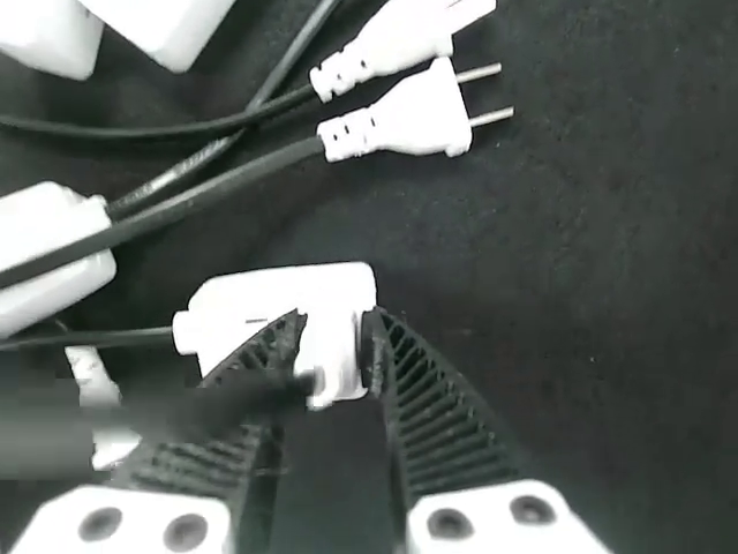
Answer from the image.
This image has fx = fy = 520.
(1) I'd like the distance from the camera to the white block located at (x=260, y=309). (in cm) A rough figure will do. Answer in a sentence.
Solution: The depth is 13 cm.
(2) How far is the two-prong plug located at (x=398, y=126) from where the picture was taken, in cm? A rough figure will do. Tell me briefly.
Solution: Somewhere near 12 cm.
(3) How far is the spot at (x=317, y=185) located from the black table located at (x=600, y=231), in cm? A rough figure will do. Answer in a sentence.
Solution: It comes to 7 cm.
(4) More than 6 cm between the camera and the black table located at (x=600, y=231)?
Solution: yep
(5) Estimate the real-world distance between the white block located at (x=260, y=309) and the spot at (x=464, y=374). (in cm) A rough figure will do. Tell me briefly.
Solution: approx 5 cm
